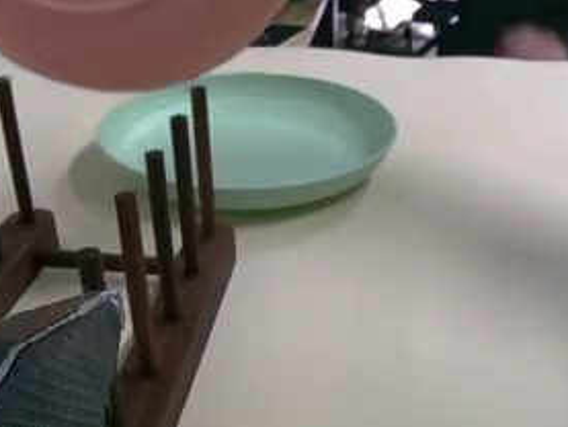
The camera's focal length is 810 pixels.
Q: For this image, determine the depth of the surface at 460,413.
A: 32.1 centimetres
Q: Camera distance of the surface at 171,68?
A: 33.9 centimetres
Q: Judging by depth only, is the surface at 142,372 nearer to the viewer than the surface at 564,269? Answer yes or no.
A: yes
